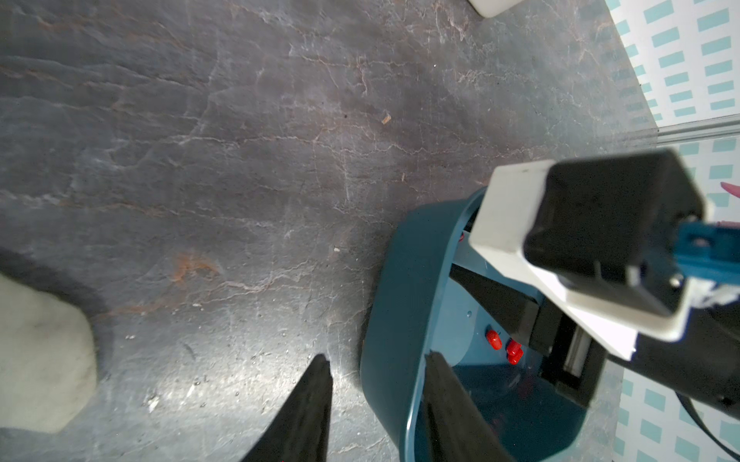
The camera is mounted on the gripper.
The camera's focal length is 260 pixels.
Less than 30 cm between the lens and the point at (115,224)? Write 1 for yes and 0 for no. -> 1
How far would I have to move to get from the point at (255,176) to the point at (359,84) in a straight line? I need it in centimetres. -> 8.6 cm
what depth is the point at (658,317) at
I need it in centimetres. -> 6.6 cm
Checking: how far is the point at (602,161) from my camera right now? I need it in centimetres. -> 6.6 cm
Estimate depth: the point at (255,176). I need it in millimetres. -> 134 mm
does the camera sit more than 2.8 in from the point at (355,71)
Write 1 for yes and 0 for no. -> 1
